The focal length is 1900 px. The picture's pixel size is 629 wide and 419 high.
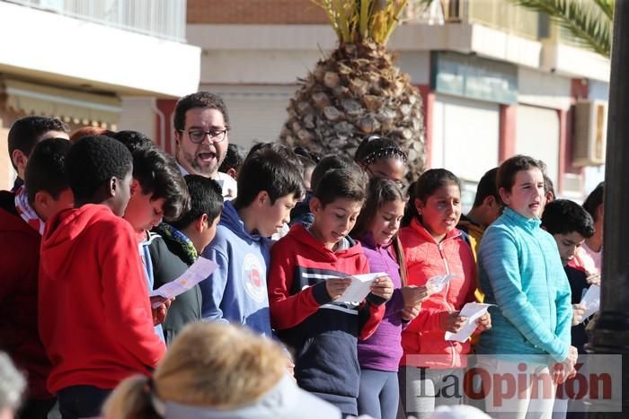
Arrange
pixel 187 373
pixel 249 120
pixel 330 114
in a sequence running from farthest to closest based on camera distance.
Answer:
1. pixel 249 120
2. pixel 330 114
3. pixel 187 373

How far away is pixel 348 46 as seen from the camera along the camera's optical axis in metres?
17.4

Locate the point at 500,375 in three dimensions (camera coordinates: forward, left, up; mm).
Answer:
(11471, -1124, -1002)

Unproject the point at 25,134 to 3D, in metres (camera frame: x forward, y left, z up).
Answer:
(8.98, 1.36, 0.36)

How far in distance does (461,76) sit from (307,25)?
111 inches

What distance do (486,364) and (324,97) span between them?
19.9 feet

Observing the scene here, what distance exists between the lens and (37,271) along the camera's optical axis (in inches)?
305

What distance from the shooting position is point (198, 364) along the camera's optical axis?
457 cm

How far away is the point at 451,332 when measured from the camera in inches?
418

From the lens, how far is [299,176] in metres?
9.35

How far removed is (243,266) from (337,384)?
87 centimetres

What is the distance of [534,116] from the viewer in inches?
1448

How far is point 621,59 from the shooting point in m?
9.34

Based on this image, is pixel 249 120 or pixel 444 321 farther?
pixel 249 120

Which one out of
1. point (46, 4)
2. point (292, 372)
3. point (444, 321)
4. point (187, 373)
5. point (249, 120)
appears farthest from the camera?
point (249, 120)

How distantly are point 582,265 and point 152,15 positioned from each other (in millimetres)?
11419

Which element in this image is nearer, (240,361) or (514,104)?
(240,361)

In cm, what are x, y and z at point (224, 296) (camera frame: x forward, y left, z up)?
(879, 42, -40)

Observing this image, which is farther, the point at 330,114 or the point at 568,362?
the point at 330,114

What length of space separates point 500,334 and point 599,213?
10.2ft

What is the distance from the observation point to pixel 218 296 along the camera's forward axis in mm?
8662

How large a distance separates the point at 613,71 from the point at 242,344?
5.15 m

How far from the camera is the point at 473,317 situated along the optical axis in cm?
1055
